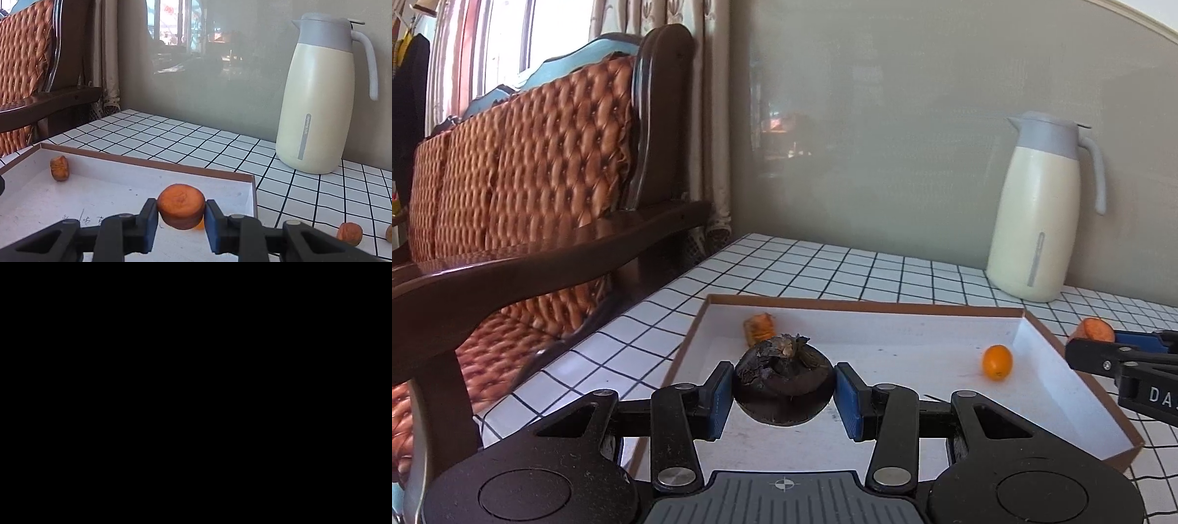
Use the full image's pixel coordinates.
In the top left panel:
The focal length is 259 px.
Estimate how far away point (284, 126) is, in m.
0.426
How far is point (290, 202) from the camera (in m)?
0.336
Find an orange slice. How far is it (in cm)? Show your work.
Pixel: (181, 208)
Edges: (181, 183), (181, 230)
Span in pixels = 230 - 183 = 47 px
Actual span: about 2.6 cm
Depth = focal length * actual span / span in pixels = 259 * 2.6 / 47 = 14.3 cm
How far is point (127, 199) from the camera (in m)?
0.327
